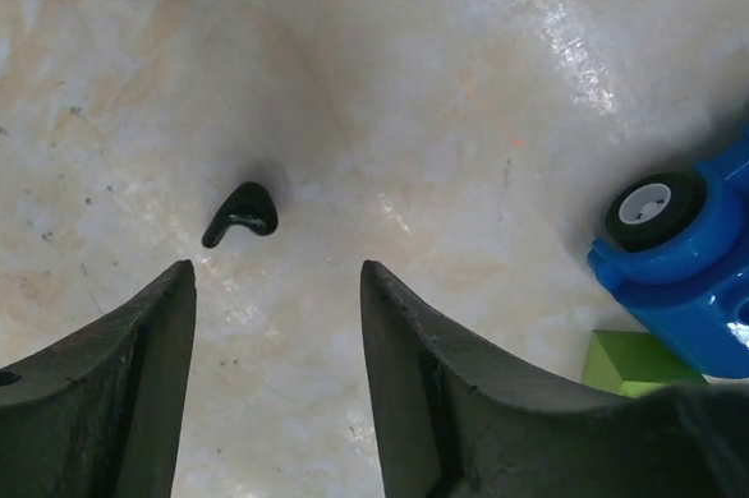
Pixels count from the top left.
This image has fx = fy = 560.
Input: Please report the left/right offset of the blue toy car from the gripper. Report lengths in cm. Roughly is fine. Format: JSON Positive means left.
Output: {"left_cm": -11}
